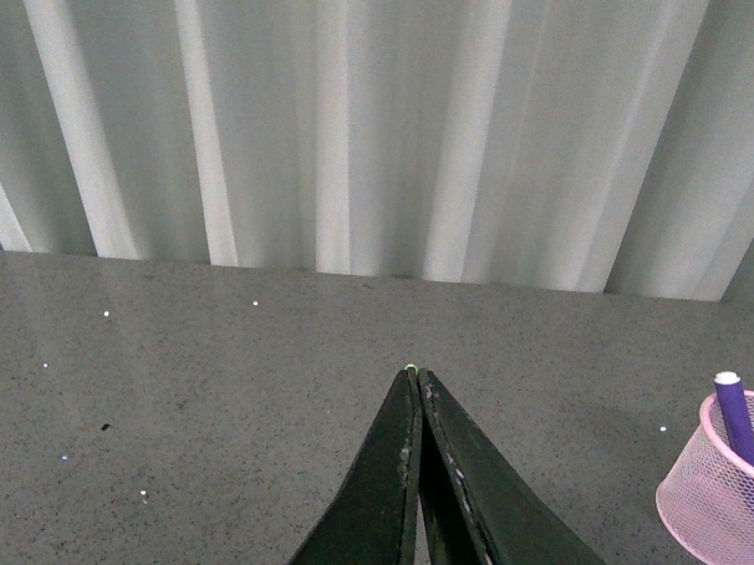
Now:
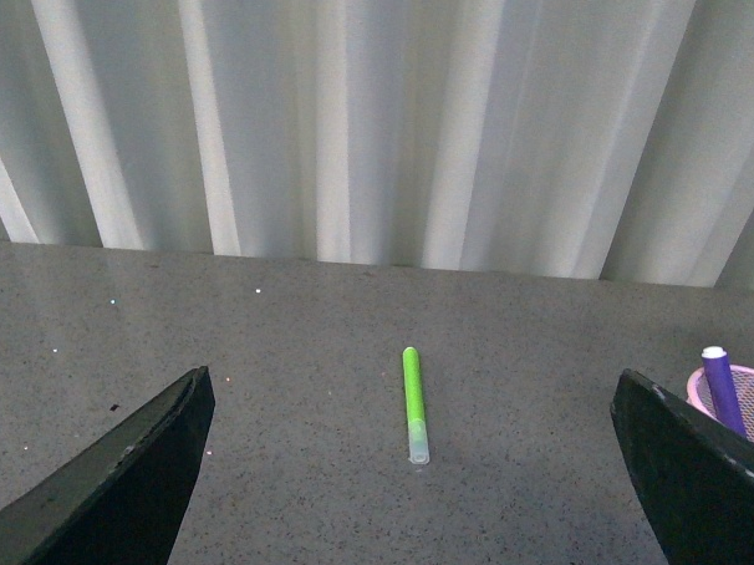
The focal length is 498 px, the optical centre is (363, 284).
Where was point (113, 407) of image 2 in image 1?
[104, 427]
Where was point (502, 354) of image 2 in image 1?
[505, 371]
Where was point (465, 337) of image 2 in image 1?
[468, 353]
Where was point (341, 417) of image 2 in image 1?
[339, 438]
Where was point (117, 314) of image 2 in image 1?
[110, 327]
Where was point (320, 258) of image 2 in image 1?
[319, 269]
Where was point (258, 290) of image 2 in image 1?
[255, 302]
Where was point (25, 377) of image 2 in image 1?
[13, 394]
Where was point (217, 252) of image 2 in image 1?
[213, 262]
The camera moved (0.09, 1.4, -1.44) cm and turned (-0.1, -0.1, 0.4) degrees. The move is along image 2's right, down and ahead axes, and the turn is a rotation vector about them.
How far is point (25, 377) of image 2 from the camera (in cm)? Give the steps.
Same point in image 1: (13, 394)
Lens distortion: small
Without the rotation = (13, 394) rotated by (0.1, 0.1, -0.4) degrees = (15, 395)
Parallax in y = 395 − 377 = 18 px
Pixels from centre = 395 − 284 = 111 px
Depth = (focal length × move down − pixels from centre × move ahead) / parallax = (498 × 1.4 − 111 × (-1.44)) / 18 = (697.2 − (-159.84)) / 18 = 857.04 / 18 = 47.6 cm
